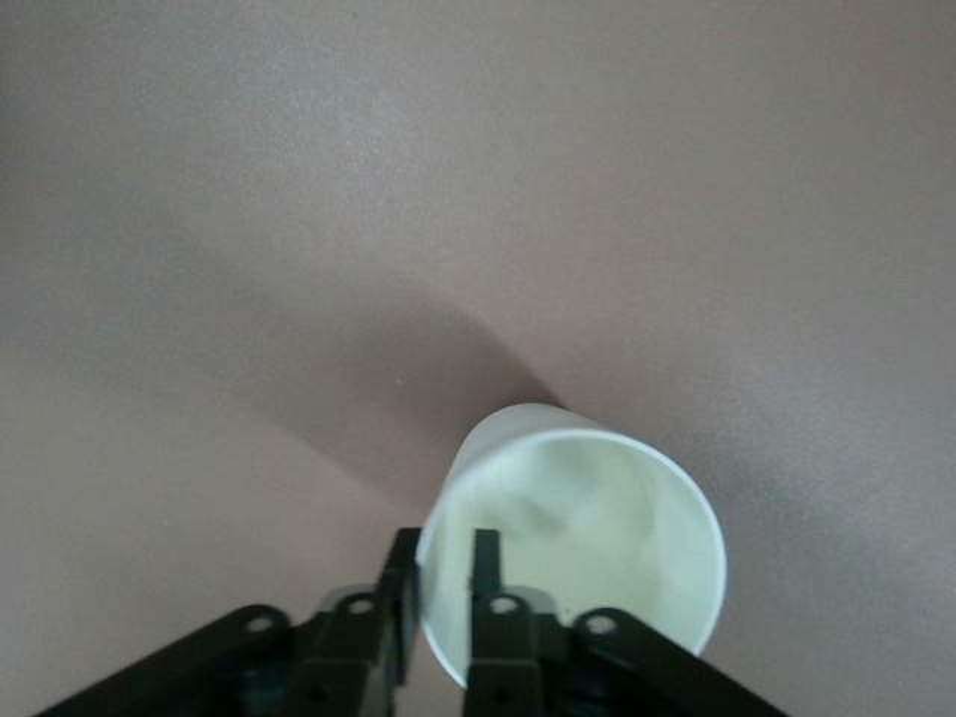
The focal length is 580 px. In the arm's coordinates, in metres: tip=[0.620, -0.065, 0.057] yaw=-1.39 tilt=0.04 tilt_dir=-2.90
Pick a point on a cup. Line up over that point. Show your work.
Cup: pixel (598, 525)
Where the gripper would land: (446, 583)
Gap right in the image ≈ 0.050 m
Gap up in the image ≈ 0.001 m
Image right, in the arm's axes = (cos(yaw), sin(yaw)) = (cos(-1.39), sin(-1.39)) = (0.180, -0.984)
Image up, in the arm's axes = (-sin(yaw), cos(yaw)) = (0.984, 0.180)
Move = gap right * image right + gap up * image up = 0.050 * (0.180, -0.984) + 0.001 * (0.984, 0.180) = (0.010, -0.049) m
Goal = tip + move = (0.620, -0.065) + (0.010, -0.049) = (0.630, -0.114) m
Distance to move = sqrt(0.010^2 + (-0.049)^2) = 0.050 m
Lined up before moving (within 0.02 m)? 0.050 >= 0.02, so no
